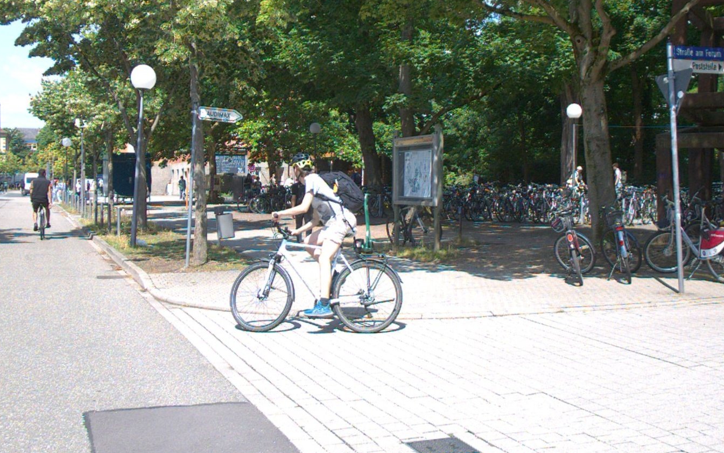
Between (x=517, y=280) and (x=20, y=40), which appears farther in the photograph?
(x=20, y=40)

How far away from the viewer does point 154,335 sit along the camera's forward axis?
8.71 m

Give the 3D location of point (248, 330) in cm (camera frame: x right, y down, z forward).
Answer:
(-119, 103, 909)

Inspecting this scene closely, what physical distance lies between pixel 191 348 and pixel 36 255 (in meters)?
11.5

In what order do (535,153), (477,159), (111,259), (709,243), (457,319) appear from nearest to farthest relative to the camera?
(457,319) → (709,243) → (111,259) → (477,159) → (535,153)

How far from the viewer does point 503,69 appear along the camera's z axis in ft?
69.2

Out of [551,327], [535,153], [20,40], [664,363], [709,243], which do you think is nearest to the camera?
[664,363]

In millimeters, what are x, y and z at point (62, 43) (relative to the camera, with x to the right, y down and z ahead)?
(-8540, -4970, 24237)

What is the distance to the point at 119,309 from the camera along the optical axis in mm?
10551

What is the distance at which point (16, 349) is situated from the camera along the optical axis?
7.90m

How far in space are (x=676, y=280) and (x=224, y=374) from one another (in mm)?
7041

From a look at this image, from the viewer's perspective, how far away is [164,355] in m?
7.79

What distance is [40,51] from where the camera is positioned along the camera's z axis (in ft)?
82.2

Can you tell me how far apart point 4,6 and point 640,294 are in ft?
52.5

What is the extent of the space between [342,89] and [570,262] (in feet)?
40.4

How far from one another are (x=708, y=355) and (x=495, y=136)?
4565 centimetres

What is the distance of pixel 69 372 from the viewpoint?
6973 millimetres

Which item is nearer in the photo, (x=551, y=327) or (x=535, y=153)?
(x=551, y=327)

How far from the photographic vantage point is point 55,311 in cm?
1029

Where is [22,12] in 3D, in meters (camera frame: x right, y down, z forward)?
(-7.97, -4.77, 19.88)

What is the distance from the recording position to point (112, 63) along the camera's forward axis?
25.4 metres

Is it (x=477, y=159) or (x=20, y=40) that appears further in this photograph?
(x=477, y=159)

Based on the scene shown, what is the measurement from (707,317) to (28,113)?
45028 millimetres
